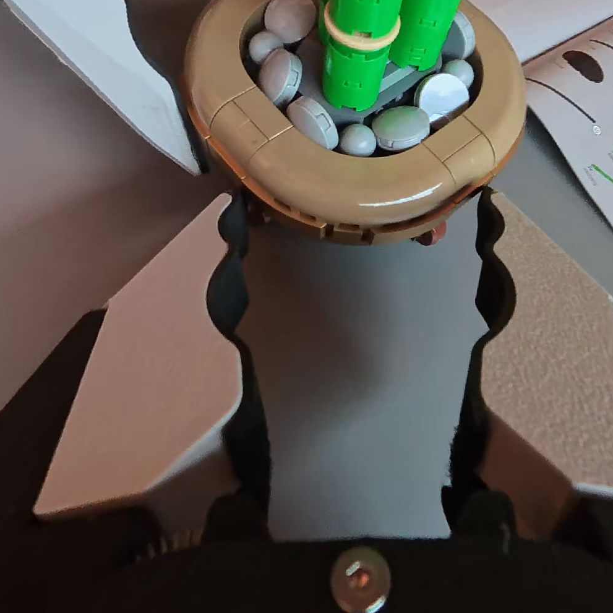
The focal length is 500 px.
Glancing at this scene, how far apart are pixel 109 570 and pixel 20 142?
0.168m

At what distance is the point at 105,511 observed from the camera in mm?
69

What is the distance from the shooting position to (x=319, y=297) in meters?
0.169

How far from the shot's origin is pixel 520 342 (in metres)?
0.081

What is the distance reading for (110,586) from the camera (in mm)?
58

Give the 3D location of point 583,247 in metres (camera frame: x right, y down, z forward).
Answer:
(0.107, -0.023, 0.176)

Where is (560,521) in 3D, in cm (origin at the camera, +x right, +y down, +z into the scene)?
(3.4, 2.7, 6.5)

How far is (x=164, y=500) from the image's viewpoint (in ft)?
0.229

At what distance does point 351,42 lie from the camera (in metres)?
0.107

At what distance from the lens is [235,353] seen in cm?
8.5

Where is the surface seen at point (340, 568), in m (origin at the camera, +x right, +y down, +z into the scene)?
(0.004, 0.026, 0.056)

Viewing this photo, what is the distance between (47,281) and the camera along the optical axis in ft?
0.556

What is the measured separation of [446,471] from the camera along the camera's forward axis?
15.5cm
